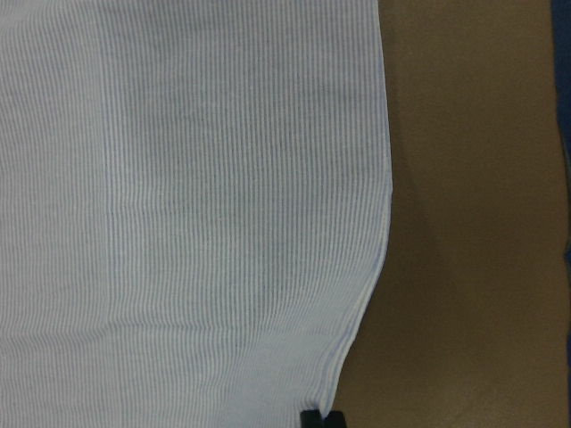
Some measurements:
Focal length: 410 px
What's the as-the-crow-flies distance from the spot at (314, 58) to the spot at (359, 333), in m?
0.144
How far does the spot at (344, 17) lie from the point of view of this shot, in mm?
207
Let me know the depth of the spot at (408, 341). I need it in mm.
212
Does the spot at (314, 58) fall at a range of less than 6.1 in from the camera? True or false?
False
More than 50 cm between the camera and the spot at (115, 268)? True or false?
False
